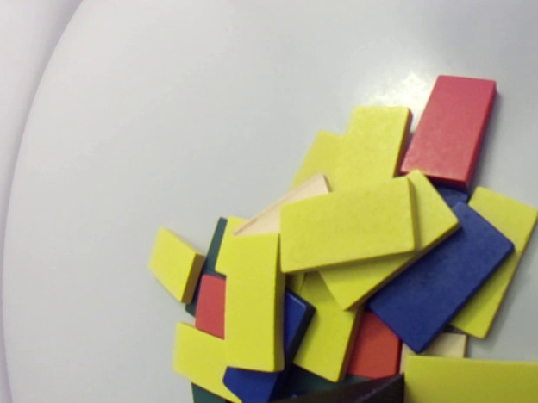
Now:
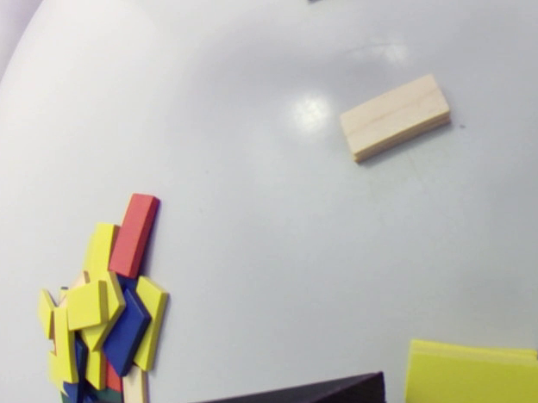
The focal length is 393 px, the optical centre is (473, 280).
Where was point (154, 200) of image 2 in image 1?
[494, 87]
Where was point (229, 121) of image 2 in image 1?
out of view
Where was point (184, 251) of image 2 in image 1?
out of view
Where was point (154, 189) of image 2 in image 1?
[479, 78]
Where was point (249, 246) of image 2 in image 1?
out of view
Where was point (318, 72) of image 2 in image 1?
out of view
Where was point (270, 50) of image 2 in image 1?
out of view
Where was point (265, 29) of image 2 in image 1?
out of view
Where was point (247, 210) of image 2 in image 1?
out of view
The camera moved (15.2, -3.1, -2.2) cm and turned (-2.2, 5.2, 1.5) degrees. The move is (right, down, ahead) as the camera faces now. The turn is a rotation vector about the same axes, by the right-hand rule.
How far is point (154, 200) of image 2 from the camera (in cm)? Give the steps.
Same point in image 1: (494, 87)
Lens distortion: too large to triangulate
Estimated depth: about 14.3 cm
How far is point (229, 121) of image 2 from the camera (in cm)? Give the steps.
Same point in image 1: out of view, so can't triangulate
Estimated depth: about 14.7 cm
